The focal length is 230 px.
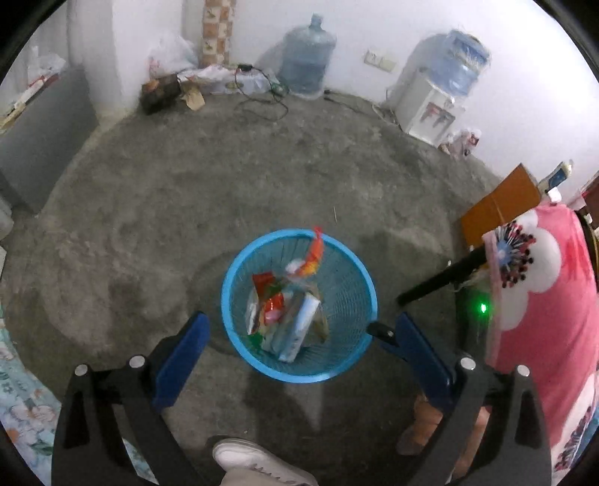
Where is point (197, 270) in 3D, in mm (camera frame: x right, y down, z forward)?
(-265, 53, 566)

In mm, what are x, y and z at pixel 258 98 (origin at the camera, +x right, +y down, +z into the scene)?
(-200, -761, 962)

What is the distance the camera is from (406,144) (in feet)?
3.507

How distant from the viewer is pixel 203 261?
58.0cm

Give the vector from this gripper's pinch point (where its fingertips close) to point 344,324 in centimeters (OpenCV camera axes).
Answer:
(9.3, 11.6, 32.2)

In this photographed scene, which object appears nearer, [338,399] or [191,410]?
[191,410]

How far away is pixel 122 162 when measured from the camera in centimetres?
64.8

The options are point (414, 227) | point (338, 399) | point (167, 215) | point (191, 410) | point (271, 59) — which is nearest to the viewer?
point (191, 410)

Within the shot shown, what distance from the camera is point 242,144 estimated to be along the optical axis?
791mm

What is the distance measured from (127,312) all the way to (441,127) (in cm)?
165.3

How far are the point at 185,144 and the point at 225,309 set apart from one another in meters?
0.721

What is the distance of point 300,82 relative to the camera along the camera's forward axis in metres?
0.993

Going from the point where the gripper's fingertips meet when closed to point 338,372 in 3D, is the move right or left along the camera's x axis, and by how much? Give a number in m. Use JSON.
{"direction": "right", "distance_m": 0.062}

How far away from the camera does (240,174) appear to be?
2.385ft

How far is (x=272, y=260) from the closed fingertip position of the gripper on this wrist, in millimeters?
335

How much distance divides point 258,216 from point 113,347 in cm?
56.8

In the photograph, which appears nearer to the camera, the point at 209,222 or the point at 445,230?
the point at 209,222

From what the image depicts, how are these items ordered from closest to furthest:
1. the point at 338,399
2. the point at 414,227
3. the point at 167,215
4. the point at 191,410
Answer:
1. the point at 191,410
2. the point at 338,399
3. the point at 167,215
4. the point at 414,227

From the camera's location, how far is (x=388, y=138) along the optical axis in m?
1.037

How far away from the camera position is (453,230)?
863 mm

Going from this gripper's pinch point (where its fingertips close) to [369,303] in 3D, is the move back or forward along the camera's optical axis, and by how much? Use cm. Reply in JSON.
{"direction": "forward", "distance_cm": 26.6}

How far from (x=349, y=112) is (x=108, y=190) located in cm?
118.7

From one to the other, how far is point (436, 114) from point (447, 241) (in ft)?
2.443

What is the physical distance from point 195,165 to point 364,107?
1.029 m

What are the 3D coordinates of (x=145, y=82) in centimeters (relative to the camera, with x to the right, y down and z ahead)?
(-80.7, -88.9, 76.2)

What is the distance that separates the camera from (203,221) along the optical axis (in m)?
0.627

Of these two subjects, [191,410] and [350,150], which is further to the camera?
[350,150]
